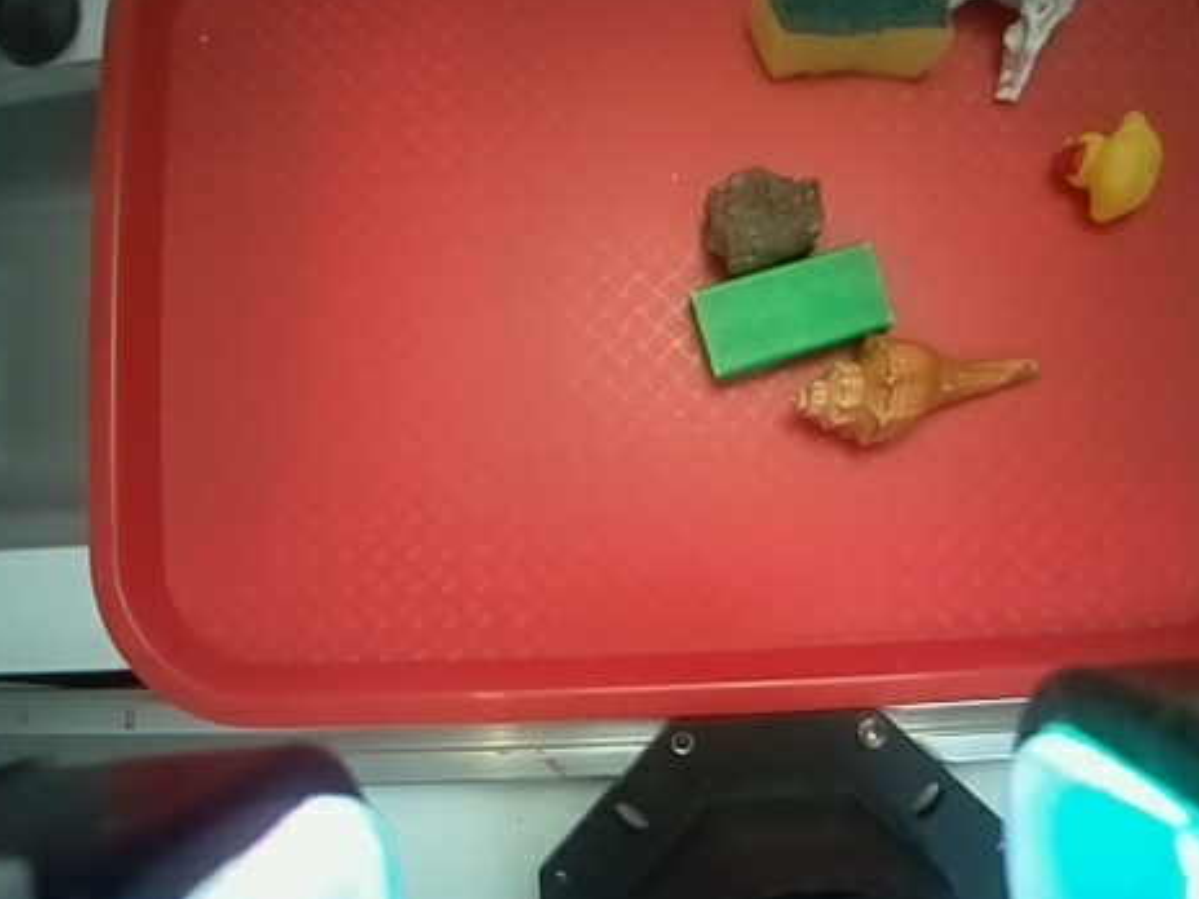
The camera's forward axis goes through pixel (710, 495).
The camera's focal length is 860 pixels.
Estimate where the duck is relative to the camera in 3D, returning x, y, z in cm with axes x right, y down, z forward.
(13.2, -10.7, 27.1)
